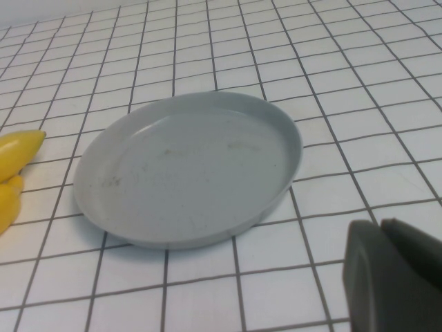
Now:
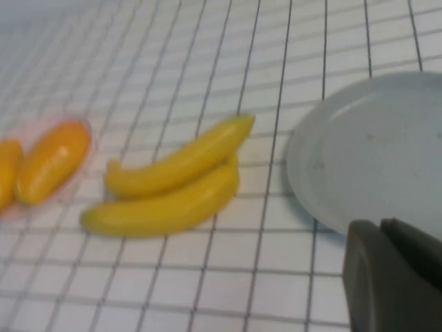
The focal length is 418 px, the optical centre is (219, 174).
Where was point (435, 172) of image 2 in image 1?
[226, 178]
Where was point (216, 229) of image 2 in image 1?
out of view
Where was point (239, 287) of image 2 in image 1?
[0, 326]
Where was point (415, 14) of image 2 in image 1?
[215, 57]
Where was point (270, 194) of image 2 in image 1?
[56, 217]
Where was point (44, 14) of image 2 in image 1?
out of view
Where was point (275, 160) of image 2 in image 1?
[68, 183]
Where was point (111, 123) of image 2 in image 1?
out of view
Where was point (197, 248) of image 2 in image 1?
out of view
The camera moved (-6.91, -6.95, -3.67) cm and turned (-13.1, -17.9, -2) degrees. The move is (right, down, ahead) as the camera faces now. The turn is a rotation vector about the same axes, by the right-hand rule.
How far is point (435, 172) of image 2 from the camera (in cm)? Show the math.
Same point in image 1: (226, 178)
Lens distortion: small
Corrected for the turn = (226, 178) rotated by (13.1, 17.9, 2) degrees = (366, 80)
Shift in y = 80 − 172 = -92 px
Pixels from centre = 80 − 174 = -94 px
Depth = (focal length × move down − pixels from centre × move ahead) ÷ shift = (418 × (-6.95) − (-94) × (-3.67)) ÷ (-92) = (-2905.1 − 344.98) ÷ (-92) = -3250.08 ÷ (-92) = 35.3 cm
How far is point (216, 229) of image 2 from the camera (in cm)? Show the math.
Same point in image 1: out of view, so can't triangulate
Depth ≈ 40.1 cm
